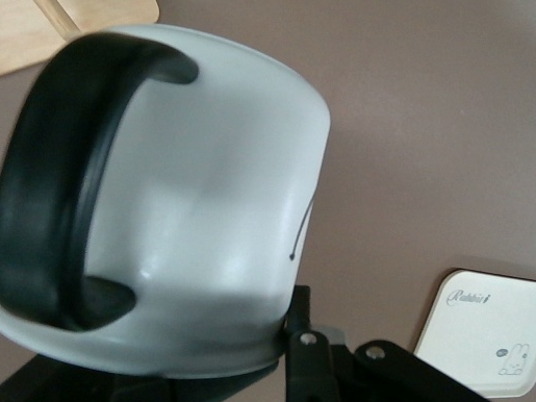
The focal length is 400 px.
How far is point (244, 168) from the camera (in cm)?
10.7
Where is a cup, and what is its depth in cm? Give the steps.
Position in the image: (211, 218)
Endpoints: (117, 372), (189, 30)
Size in the image = sqrt((189 - 117)^2 + (372 - 30)^2) = 349 px
Physical size ≈ 8.6 cm
Distance = focal length * physical size / size in the image = 400 * 8.6 / 349 = 9.9 cm
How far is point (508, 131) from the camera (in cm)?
57.0
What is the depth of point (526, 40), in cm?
53.9
